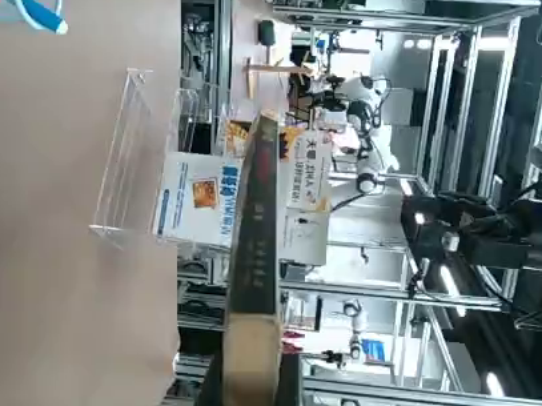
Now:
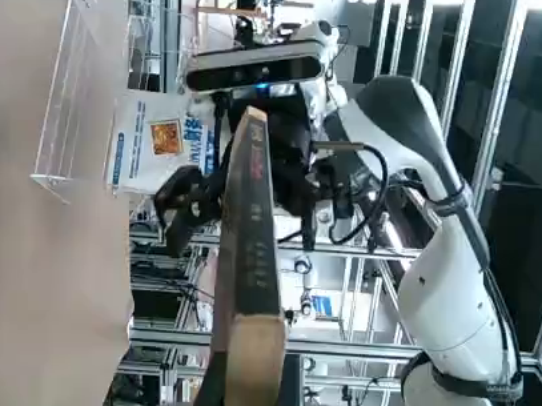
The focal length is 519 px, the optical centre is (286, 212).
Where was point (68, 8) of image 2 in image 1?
[127, 83]
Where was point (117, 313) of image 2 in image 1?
[162, 347]
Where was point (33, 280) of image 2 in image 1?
[88, 315]
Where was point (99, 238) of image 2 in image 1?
[148, 280]
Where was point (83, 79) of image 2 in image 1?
[137, 142]
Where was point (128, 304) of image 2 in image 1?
[174, 339]
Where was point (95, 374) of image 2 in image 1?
[140, 404]
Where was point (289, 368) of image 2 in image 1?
on the gripper
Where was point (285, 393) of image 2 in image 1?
on the gripper
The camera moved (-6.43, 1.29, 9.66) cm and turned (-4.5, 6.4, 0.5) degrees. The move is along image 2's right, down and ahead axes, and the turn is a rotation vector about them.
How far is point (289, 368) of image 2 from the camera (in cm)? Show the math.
Same point in image 1: it moves with the camera, so can't triangulate
Depth ≈ 13.7 cm
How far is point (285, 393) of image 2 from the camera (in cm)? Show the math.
Same point in image 1: it moves with the camera, so can't triangulate
Depth ≈ 12.4 cm
